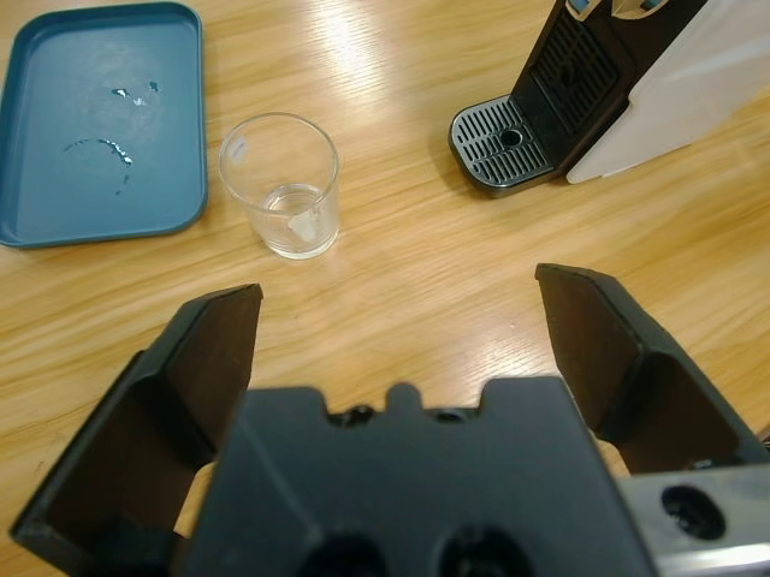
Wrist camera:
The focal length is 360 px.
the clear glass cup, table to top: 7.9cm
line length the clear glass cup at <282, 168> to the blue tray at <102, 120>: 15.9cm
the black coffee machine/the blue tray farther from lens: the blue tray
